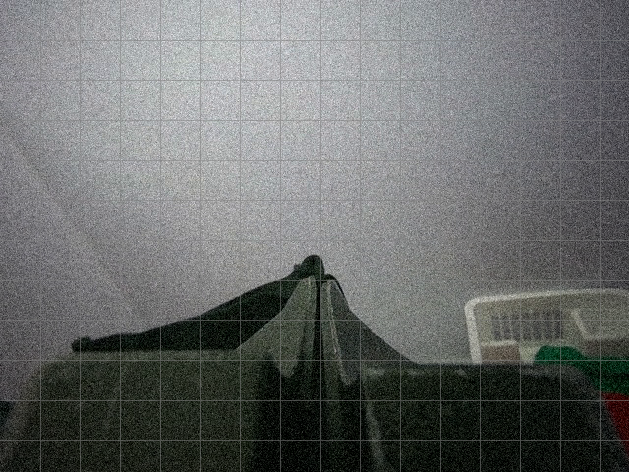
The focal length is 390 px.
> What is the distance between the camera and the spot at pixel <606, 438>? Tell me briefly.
The depth is 3.0 centimeters.
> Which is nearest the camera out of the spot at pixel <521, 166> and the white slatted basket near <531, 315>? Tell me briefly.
The spot at pixel <521, 166>, by the look of it.
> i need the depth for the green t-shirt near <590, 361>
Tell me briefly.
Somewhere near 72.1 centimeters.
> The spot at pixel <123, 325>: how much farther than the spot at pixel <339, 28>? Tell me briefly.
Around 44.0 centimeters deeper.
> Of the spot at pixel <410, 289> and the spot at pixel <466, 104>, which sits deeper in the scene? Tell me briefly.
the spot at pixel <410, 289>
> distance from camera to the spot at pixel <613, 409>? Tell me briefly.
Roughly 61.0 centimeters.
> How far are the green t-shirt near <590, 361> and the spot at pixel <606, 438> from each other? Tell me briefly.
Close to 86.9 centimeters.
